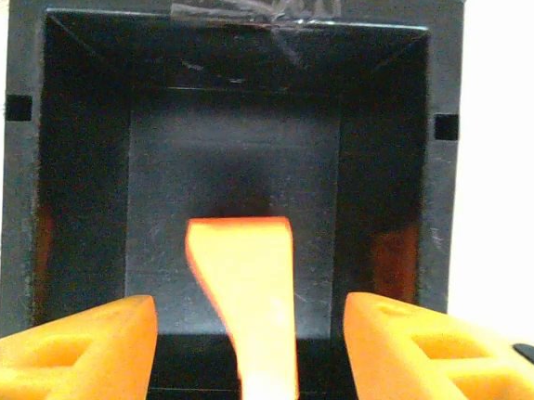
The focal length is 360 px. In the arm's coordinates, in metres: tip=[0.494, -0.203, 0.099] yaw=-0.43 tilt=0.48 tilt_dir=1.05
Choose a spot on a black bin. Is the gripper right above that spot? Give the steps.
Black bin: at (25, 195)
Spot straight below the gripper: (241, 254)
Gap right in the image ~ -0.062 m
Gap up in the image ~ 0.031 m
Image right, in the arm's axes = (cos(yaw), sin(yaw)) = (cos(-0.43), sin(-0.43)) = (0.909, -0.417)
Image up, in the arm's axes = (-sin(yaw), cos(yaw)) = (0.417, 0.909)
Move = gap right * image right + gap up * image up = -0.062 * (0.909, -0.417) + 0.031 * (0.417, 0.909) = (-0.043, 0.054) m
New position = tip + move = (0.494, -0.203) + (-0.043, 0.054) = (0.451, -0.149) m
Distance to move = sqrt((-0.043)**2 + 0.054**2) = 0.069 m
Lined up (within 0.02 m)? 0.069 >= 0.02, so no
